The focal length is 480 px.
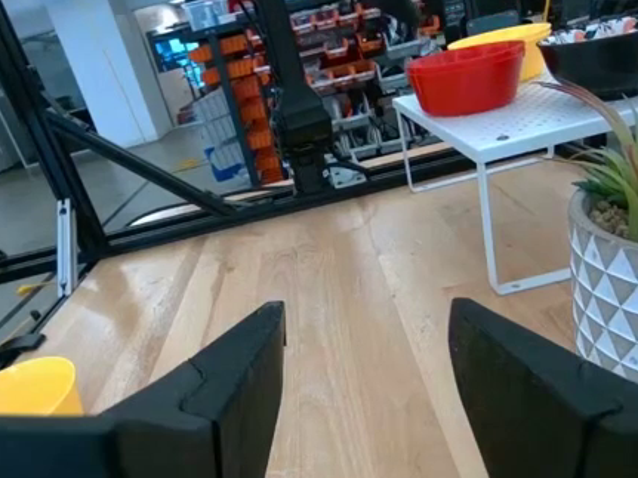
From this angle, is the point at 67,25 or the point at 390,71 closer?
the point at 390,71

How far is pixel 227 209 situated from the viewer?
0.757m

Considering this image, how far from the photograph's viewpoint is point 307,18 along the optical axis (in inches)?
80.14

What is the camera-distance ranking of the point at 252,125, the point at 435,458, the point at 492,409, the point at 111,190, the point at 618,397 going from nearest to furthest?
the point at 618,397, the point at 492,409, the point at 435,458, the point at 252,125, the point at 111,190

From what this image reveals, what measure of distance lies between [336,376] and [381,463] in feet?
0.304

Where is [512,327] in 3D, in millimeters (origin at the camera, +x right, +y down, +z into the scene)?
(36, 16, 89)

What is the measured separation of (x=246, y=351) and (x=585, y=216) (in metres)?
0.241

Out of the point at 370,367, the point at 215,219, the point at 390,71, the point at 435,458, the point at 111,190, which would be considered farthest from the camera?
the point at 111,190

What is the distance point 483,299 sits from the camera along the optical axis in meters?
0.425

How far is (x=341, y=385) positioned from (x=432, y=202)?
357mm

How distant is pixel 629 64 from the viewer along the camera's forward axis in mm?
370

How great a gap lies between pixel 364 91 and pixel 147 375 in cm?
195.3

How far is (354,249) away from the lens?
0.580 metres

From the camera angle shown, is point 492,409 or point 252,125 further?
point 252,125

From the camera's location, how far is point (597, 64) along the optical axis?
373 mm

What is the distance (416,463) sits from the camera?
11.40 inches

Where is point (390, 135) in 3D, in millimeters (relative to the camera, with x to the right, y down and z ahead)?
(339, -497, 2303)

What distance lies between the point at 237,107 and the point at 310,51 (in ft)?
2.522

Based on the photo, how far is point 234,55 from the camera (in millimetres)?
2628

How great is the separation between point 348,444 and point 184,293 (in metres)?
0.329

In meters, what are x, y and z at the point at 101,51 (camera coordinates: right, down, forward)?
(-1.947, -1.681, 4.255)

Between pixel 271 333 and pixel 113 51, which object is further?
pixel 113 51

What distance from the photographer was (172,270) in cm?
65.9
